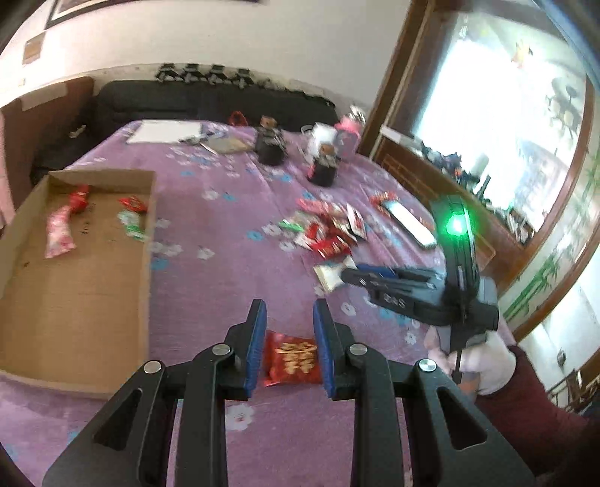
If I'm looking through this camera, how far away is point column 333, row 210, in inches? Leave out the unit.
15.5
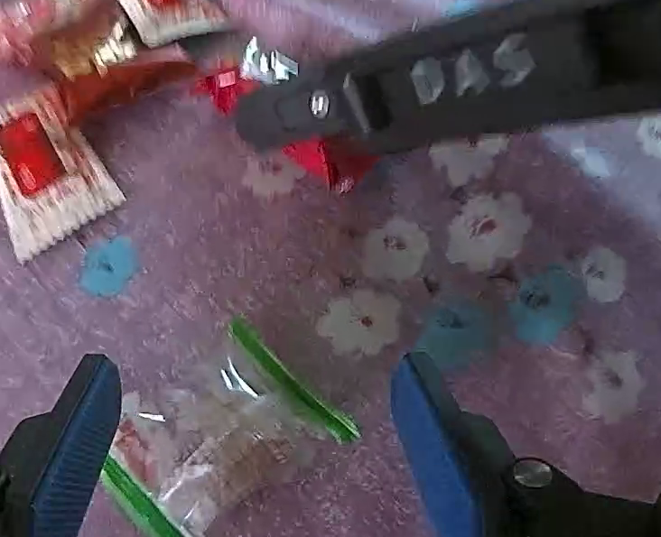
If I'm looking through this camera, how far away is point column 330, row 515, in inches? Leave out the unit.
4.8
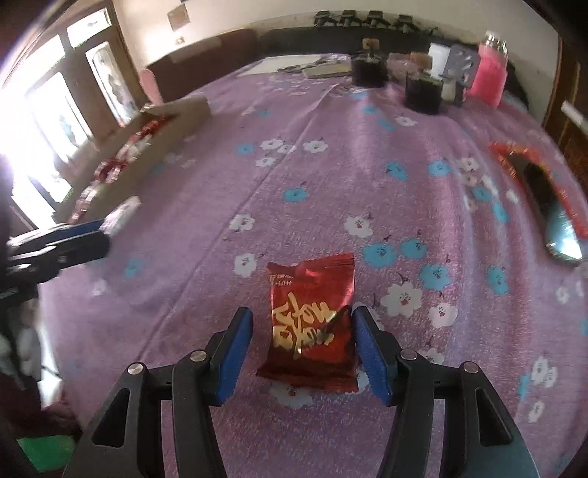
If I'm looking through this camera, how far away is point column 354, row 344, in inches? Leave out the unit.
4.1
